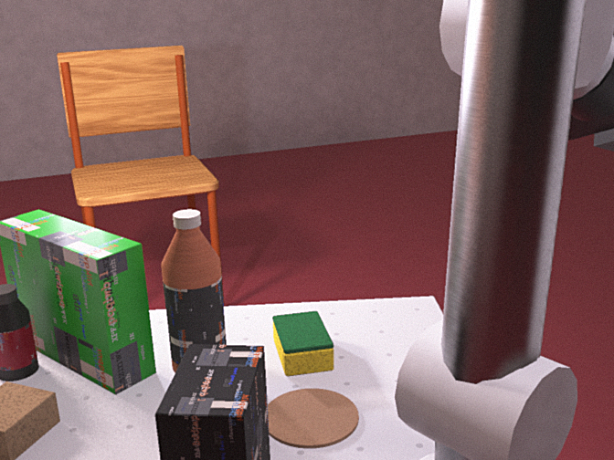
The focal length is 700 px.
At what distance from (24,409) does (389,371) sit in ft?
1.307

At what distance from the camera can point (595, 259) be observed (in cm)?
272.3

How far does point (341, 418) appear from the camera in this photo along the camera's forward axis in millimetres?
730

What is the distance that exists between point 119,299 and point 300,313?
23.3 centimetres

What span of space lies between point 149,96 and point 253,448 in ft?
6.895

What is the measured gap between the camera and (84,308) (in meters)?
0.777

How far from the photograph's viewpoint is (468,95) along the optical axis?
464mm

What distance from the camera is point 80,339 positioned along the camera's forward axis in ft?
2.634

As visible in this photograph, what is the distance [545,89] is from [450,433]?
25.6cm

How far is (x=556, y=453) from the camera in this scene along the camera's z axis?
538 mm

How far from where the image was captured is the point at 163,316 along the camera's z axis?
38.18 inches

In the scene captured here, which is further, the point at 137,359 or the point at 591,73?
the point at 137,359

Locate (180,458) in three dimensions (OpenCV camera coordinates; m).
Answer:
(-0.088, 0.159, 0.488)

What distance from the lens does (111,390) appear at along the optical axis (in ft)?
2.596

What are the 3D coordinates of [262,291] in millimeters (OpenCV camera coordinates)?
(-160, 222, 2529)

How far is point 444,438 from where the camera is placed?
1.736 ft

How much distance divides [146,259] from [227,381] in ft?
7.898

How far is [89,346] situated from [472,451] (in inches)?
18.36

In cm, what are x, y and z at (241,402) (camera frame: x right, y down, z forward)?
(-4.5, 12.0, 48.7)
